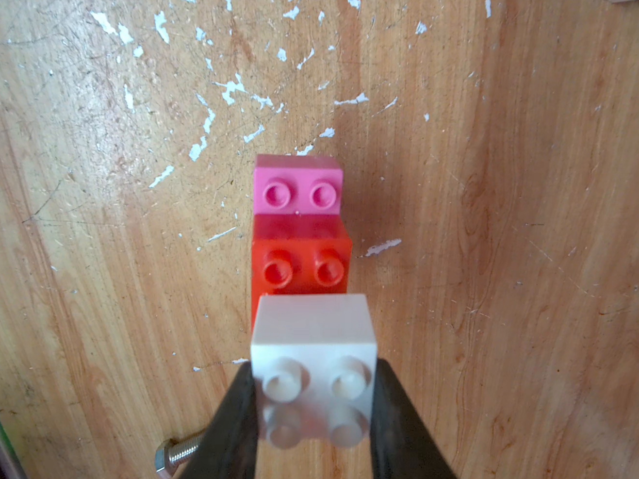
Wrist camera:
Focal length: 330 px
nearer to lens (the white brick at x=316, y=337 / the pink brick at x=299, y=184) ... the white brick
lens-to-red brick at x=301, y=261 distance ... 0.107m
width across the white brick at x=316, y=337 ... 0.032m
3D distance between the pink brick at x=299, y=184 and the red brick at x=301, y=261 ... 0.026m
